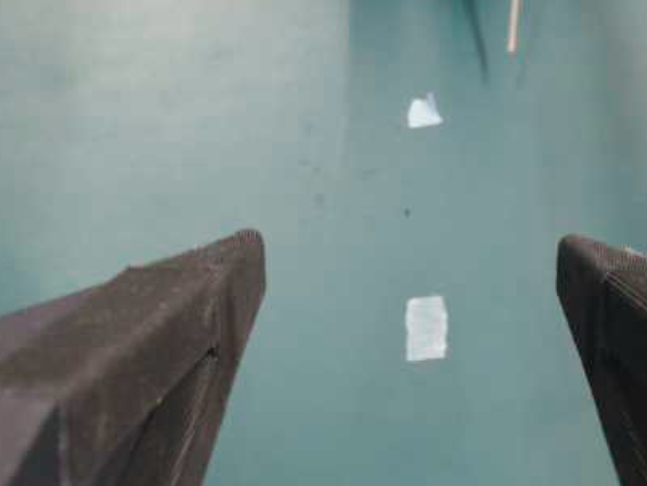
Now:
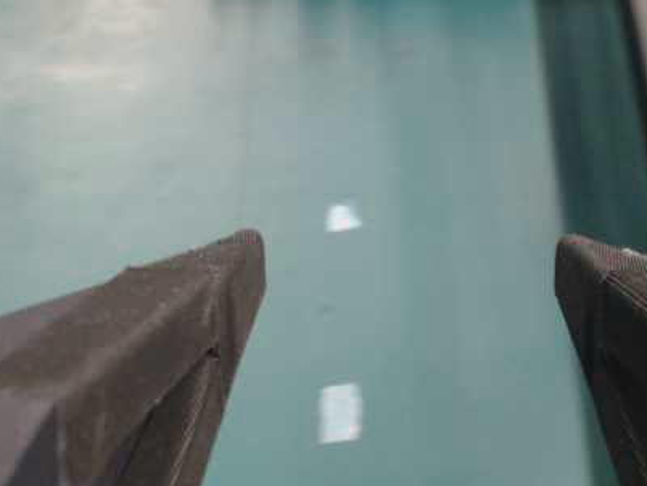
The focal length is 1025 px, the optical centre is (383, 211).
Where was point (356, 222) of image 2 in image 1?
[436, 119]
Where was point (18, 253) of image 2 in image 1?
[58, 149]
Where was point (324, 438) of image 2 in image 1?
[412, 355]
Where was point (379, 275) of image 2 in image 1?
[466, 177]
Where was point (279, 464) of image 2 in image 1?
[356, 385]
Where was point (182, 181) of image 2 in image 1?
[241, 72]
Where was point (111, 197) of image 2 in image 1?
[162, 89]
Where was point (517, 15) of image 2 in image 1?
out of view
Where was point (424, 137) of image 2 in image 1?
[513, 26]
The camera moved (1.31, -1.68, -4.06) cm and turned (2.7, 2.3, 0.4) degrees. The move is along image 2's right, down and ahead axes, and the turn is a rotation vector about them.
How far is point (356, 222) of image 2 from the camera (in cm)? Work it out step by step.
In image 1: (436, 119)
Lens distortion: small
Without the rotation = (436, 119) rotated by (-2.7, -2.3, -0.4) degrees = (394, 167)
Shift in y = 167 - 222 = -55 px
Pixels from centre = 167 - 211 = -44 px
Depth = (focal length * move down - pixels from centre * move ahead) / shift = (1025 * (-1.68) - (-44) * (-4.06)) / (-55) = (-1722 - 178.64) / (-55) = -1900.64 / (-55) = 34.6 cm
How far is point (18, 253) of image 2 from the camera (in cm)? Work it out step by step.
In image 1: (58, 149)
Lens distortion: small
Without the rotation = (58, 149) rotated by (-2.7, -2.3, -0.4) degrees = (12, 199)
Shift in y = 199 - 253 = -54 px
Pixels from centre = 199 - 211 = -12 px
Depth = (focal length * move down - pixels from centre * move ahead) / shift = (1025 * (-1.68) - (-12) * (-4.06)) / (-54) = (-1722 - 48.72) / (-54) = -1770.72 / (-54) = 32.8 cm
